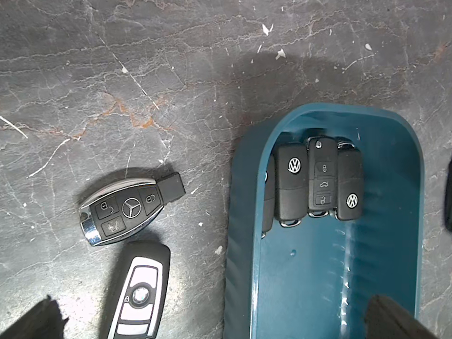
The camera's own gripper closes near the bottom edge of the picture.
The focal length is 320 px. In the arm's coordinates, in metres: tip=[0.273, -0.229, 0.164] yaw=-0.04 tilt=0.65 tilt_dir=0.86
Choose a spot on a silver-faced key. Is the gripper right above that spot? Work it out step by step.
Silver-faced key: pixel (136, 301)
Where the gripper would land: (130, 224)
Error right in the image ≈ 0.004 m
Error up in the image ≈ -0.051 m
Image right, in the arm's axes = (cos(yaw), sin(yaw)) = (cos(-0.04), sin(-0.04)) = (0.999, -0.040)
Image up, in the arm's axes = (-sin(yaw), cos(yaw)) = (0.040, 0.999)
Move = error right · image right + error up · image up = 0.004 · (0.999, -0.040) + (-0.051) · (0.040, 0.999) = (0.002, -0.051) m
Target = tip + move = (0.273, -0.229) + (0.002, -0.051) = (0.275, -0.280) m
Length of the move = √(0.002² + (-0.051)²) = 0.051 m
Lined up (within 0.02 m)? 0.051 ≥ 0.02, so no
